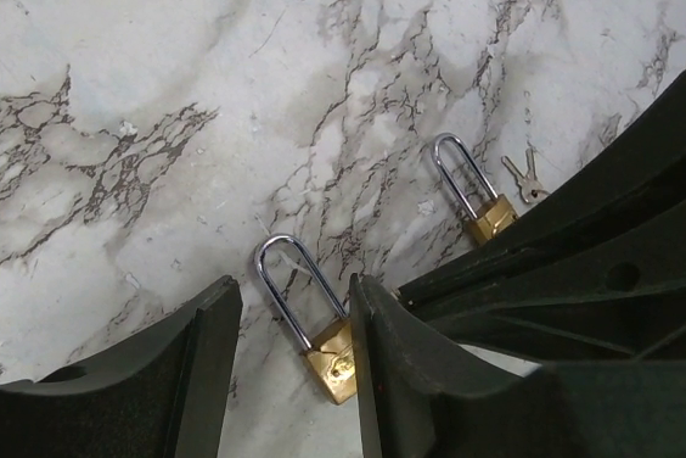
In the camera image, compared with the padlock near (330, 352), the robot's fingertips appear higher.
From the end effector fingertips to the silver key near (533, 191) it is 7.7 inches.
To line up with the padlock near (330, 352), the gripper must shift right.
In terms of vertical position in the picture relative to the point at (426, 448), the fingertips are further up.
